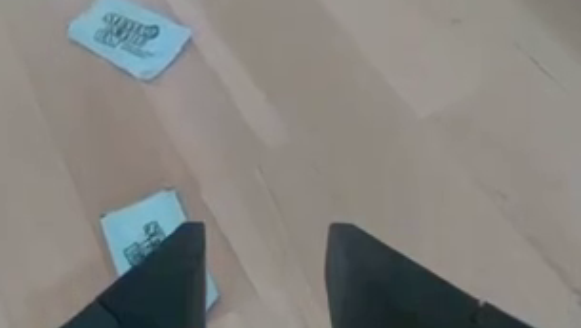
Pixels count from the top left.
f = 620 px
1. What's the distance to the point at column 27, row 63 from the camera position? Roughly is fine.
~12 inches
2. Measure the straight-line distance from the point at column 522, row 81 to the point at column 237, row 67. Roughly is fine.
~5 inches
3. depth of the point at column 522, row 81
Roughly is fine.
~10 inches
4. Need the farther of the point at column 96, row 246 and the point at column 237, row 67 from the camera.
The point at column 237, row 67
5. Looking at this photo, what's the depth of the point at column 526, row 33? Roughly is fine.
~11 inches
